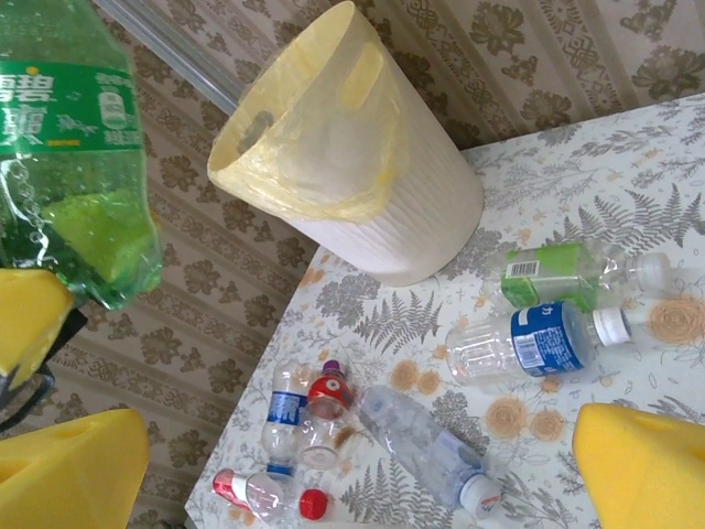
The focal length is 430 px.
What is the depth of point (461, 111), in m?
0.652
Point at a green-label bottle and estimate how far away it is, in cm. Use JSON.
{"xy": [74, 212], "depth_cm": 16.8}
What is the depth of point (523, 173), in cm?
58.0
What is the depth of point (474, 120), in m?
0.655
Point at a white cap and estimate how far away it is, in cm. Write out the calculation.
Position in the image: (480, 495)
Opposite edges: (464, 483), (494, 507)
Apparent span = √((494 − 464)² + (507 − 483)²) = 38 px
Actual span ≈ 3.1 cm
Distance = focal length × actual span ÷ apparent span = 430 × 3.1 ÷ 38 = 35.1 cm
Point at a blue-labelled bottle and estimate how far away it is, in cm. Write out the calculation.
Position in the image: (546, 338)
Opposite edges: (449, 354), (628, 326)
Apparent span = √((628 − 449)² + (354 − 326)²) = 181 px
Actual span ≈ 15.9 cm
Distance = focal length × actual span ÷ apparent span = 430 × 15.9 ÷ 181 = 37.8 cm
